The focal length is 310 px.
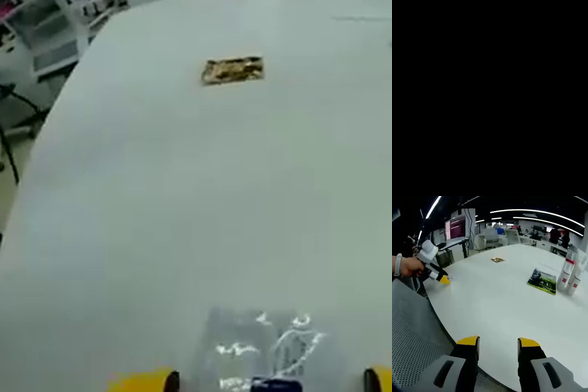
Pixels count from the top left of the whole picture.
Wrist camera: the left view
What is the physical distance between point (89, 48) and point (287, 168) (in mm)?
567

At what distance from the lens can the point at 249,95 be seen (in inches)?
10.30

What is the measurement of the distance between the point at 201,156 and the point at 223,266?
0.295ft

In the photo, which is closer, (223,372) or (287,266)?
(223,372)

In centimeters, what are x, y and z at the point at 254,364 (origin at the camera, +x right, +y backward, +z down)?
(2.3, -11.6, 7.2)

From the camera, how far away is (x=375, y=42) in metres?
0.32

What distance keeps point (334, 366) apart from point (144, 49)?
18.66 inches

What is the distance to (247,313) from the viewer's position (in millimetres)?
132

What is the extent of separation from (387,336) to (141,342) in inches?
4.60

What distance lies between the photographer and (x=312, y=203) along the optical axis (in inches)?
6.51

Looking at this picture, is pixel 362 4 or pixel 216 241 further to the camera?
pixel 362 4

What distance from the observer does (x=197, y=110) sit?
26.3 cm

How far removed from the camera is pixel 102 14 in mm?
1569

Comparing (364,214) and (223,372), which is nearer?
(223,372)

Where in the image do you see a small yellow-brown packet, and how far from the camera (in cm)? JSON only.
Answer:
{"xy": [233, 70], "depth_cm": 30.5}

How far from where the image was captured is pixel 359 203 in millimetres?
157

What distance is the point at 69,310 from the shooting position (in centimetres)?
15.9

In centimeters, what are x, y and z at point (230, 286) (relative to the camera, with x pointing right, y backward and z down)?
(1.6, -14.4, 4.4)

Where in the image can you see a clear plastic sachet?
[265, 385]
